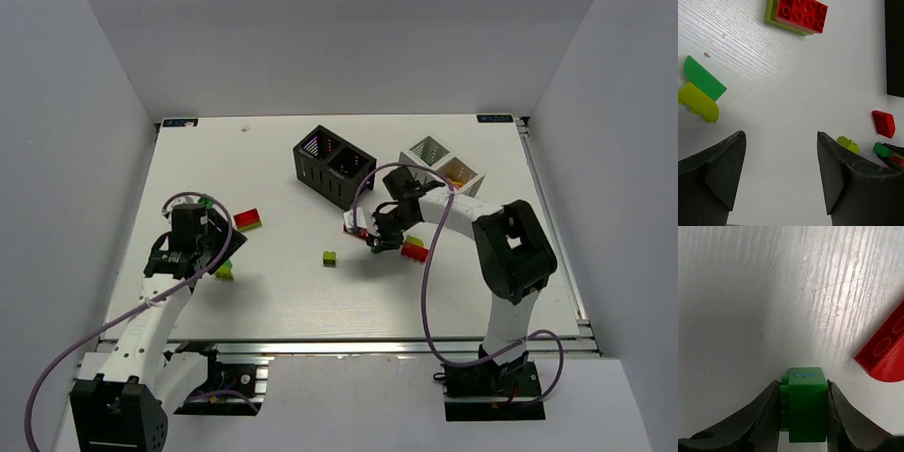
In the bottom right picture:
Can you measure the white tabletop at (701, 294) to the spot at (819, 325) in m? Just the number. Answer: 0.067
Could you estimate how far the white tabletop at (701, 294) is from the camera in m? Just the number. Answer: 0.150
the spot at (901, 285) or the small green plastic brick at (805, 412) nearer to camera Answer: small green plastic brick at (805, 412)
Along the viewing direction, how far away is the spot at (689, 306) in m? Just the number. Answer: 0.151
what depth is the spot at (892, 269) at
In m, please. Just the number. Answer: 0.148
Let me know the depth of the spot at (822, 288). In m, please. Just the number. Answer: 0.149
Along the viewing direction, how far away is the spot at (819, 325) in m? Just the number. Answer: 0.153
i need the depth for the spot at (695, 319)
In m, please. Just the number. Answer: 0.152
